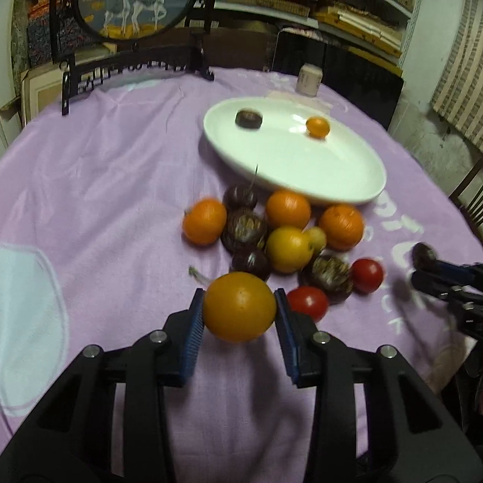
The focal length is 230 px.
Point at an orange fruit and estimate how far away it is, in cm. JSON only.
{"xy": [239, 304], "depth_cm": 9.8}
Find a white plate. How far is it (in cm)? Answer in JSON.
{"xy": [336, 168], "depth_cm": 28.6}
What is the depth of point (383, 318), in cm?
16.4
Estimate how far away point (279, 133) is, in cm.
31.9
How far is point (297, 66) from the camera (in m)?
2.378
